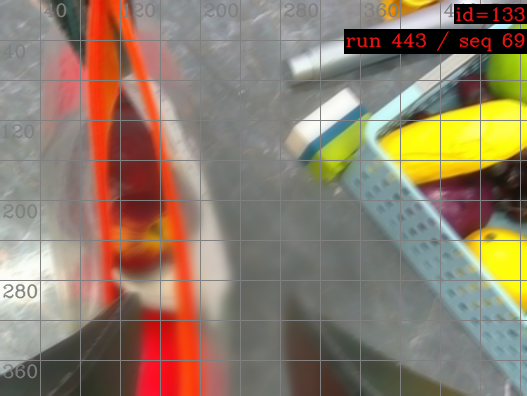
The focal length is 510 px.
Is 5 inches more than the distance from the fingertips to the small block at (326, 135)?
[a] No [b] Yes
a
